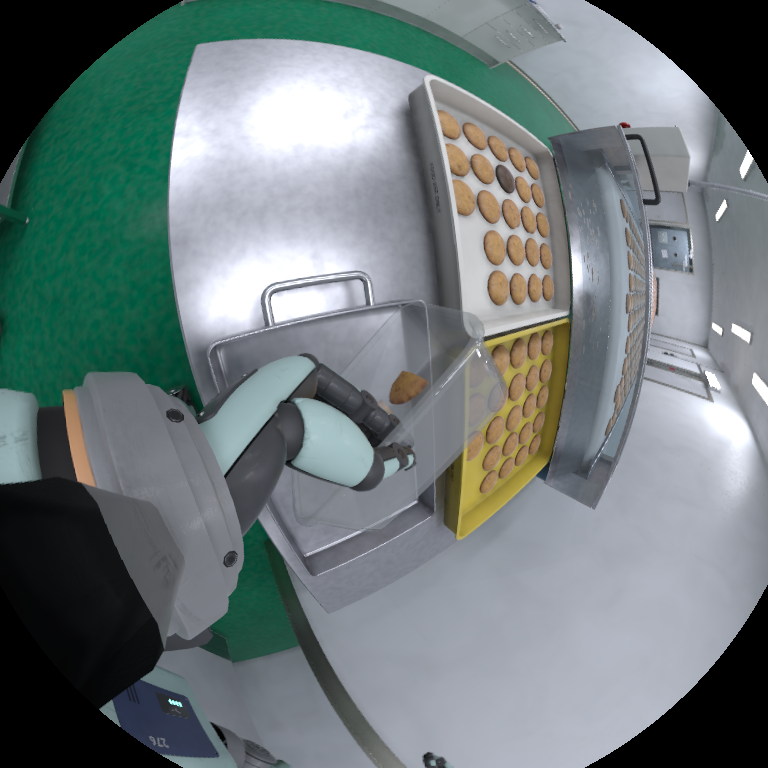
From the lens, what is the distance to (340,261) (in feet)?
0.909

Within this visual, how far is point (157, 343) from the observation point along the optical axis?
0.720 m

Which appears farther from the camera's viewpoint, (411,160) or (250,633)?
(250,633)

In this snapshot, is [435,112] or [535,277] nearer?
[435,112]

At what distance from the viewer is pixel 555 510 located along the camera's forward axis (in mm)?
1109

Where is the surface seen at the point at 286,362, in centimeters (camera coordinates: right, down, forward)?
(-3.8, -0.8, 9.8)

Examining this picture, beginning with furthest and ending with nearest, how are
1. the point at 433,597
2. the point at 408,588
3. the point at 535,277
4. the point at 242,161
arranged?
the point at 408,588
the point at 433,597
the point at 535,277
the point at 242,161

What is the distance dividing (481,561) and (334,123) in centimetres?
146.9

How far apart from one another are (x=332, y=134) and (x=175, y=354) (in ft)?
3.084

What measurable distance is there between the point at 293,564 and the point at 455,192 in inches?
25.70

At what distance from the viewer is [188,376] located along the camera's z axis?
0.819m

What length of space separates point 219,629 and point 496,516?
2.254m

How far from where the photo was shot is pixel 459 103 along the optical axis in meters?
0.252

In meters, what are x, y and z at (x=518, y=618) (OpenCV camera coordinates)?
(0.536, 0.934, 0.639)

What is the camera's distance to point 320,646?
0.630 m

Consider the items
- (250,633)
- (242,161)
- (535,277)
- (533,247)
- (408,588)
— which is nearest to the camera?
(242,161)

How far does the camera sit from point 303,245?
0.821 feet

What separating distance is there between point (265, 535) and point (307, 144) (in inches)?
61.35

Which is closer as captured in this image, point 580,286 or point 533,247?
point 533,247

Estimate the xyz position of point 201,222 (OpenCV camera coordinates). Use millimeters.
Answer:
(-187, -166, 185)

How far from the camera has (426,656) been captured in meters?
0.576

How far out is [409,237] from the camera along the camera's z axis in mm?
313

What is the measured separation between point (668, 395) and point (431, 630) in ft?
11.396
